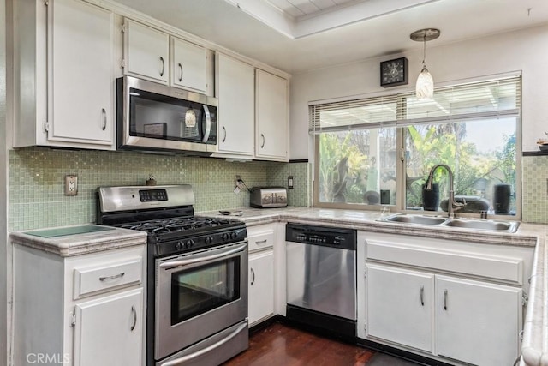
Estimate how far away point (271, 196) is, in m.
3.377
